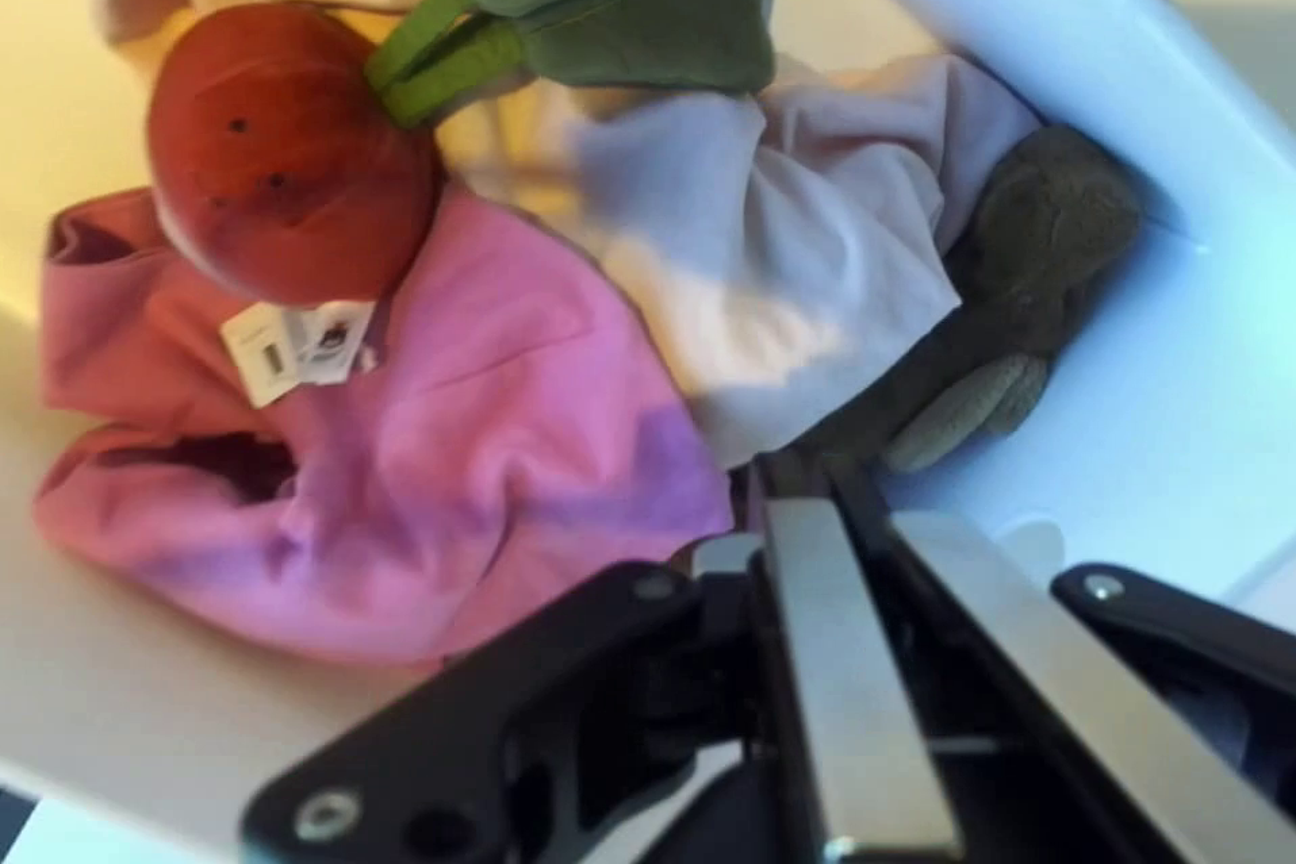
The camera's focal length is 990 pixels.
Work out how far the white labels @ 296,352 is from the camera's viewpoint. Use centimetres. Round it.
It's roughly 30 cm from the lens.
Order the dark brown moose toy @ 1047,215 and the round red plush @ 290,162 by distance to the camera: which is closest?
The round red plush is closest.
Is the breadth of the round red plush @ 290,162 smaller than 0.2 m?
Yes.
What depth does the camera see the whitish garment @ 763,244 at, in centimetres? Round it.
Roughly 27 cm.
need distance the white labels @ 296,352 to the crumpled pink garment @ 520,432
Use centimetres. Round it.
Best guess: 8 cm.
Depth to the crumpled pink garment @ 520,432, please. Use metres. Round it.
Its depth is about 0.27 m.
